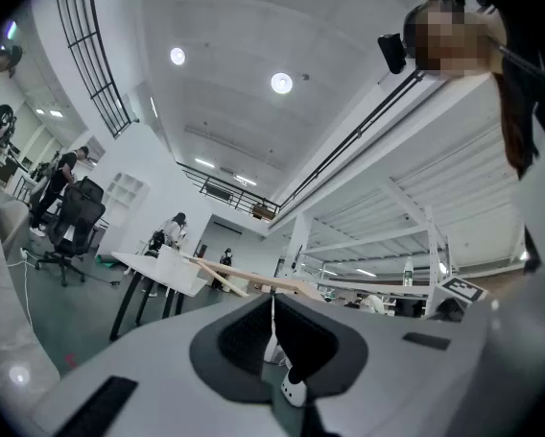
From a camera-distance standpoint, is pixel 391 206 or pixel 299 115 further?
pixel 299 115

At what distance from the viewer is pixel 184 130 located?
5.949m

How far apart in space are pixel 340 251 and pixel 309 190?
1.260 meters

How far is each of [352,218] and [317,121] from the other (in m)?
3.292

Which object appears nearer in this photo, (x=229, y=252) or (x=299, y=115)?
(x=299, y=115)

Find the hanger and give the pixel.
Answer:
[246,284]

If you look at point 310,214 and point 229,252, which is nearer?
point 310,214

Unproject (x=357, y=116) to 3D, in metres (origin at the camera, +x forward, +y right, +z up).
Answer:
(2.848, 2.079, 2.493)

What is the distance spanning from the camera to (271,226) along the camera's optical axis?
16.136 feet

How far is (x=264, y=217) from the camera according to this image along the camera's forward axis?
5.520m

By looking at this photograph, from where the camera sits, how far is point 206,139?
631.3 centimetres

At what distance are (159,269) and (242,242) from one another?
492.8cm

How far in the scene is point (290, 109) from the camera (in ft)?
13.263

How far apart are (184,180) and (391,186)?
160.85 inches

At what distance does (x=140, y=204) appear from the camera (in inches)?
102.46

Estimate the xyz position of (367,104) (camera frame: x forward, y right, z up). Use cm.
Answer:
(245.5, 217.1, 259.9)

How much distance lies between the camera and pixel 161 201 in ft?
9.313

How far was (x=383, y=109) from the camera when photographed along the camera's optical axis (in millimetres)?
1661
